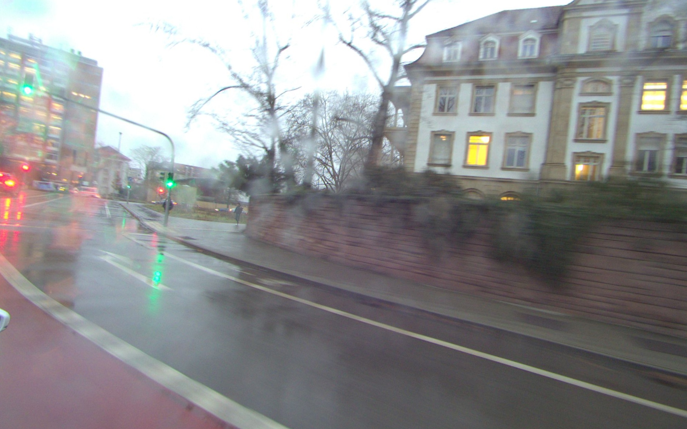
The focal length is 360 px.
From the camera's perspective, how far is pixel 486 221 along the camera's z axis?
31.0ft

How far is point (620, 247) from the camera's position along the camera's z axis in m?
7.95

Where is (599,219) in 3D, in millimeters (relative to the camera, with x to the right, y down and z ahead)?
(5879, 112, 8175)

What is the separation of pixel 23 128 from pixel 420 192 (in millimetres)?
64116

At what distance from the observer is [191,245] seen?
13.9 meters

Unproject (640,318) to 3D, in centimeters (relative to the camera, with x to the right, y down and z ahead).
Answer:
(648, 218, 770)

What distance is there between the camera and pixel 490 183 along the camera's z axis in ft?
96.6

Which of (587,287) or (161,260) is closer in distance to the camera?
(587,287)

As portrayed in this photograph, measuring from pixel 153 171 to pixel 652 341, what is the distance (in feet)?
195

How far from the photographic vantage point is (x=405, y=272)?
10.8m

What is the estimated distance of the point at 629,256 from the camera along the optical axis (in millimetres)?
7869

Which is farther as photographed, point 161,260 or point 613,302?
point 161,260

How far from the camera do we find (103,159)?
50.9 metres

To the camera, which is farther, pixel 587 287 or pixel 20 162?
pixel 20 162

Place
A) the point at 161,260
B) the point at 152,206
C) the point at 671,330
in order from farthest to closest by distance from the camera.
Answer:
the point at 152,206 > the point at 161,260 > the point at 671,330

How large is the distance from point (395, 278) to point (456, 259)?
6.39 ft

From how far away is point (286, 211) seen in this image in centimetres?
1532

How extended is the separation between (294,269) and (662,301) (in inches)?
346

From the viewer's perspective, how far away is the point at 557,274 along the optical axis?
829 cm

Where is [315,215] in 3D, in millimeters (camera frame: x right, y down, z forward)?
(-1110, 57, 13945)

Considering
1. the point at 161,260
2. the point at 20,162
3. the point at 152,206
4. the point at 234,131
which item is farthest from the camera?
the point at 20,162

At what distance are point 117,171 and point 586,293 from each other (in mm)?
58717

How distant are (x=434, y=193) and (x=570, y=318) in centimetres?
491
